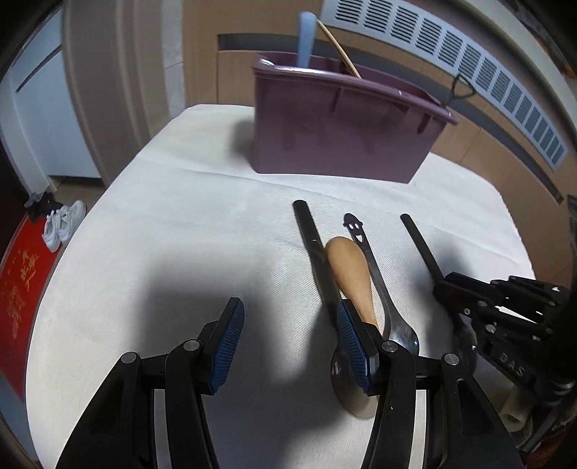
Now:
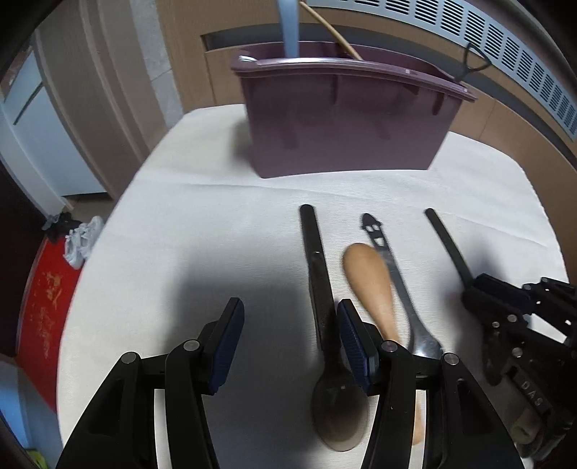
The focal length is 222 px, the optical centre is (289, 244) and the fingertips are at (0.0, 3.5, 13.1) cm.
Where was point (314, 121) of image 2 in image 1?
[313, 127]
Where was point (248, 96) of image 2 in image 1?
[260, 96]
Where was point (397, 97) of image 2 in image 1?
[387, 115]
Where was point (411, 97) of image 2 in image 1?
[401, 115]
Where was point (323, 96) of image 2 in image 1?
[324, 106]
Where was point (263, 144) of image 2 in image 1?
[264, 142]
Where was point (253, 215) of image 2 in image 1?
[248, 204]
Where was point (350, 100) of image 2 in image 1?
[346, 113]
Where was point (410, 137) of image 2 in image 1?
[395, 152]
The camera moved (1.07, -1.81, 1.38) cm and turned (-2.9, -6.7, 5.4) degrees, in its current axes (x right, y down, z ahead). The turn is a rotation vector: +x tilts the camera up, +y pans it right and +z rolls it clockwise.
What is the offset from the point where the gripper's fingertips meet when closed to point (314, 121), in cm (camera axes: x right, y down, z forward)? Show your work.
Match in image 1: (313, 127)
Lens distortion: large, but it has little effect on this depth
With the camera's turn undone = (313, 127) rotated by (2.9, 6.7, -5.4) degrees = (328, 107)
Disparity in x = 328 − 314 = 14 px
Pixels from centre = 328 − 289 = 39 px
Depth = (focal length × move right − pixels from centre × move ahead) / disparity = (222 × 1.07 − 39 × 1.38) / 14 = (237.54 − 53.82) / 14 = 183.72 / 14 = 13.1 cm
Right of the camera ≈ 1.7 cm
Down from the camera ≈ -8.1 cm
From the fingertips = (right, down, depth) − fingertips = (1.7, -8.1, 13.1) − (0.0, 3.5, 13.1) = (1.7, -11.6, 0.0) cm
Between the fingers? no
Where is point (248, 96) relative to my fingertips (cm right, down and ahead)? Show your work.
Match in image 1: (260, 96)
Lens distortion: large, but it has little effect on this depth
With the camera's turn undone = (260, 96) rotated by (2.9, 6.7, -5.4) degrees = (271, 83)
Disparity in x = 271 − 248 = 23 px
Pixels from centre = 271 − 289 = -18 px
Depth = (focal length × move right − pixels from centre × move ahead) / disparity = (222 × 1.07 − (-18) × 1.38) / 23 = (237.54 − (-24.84)) / 23 = 262.38 / 23 = 11.4 cm
Right of the camera ≈ -2.5 cm
Down from the camera ≈ -9.1 cm
From the fingertips = (right, down, depth) − fingertips = (-2.5, -9.1, 11.4) − (0.0, 3.5, 13.1) = (-2.5, -12.6, -1.7) cm
Between the fingers? no
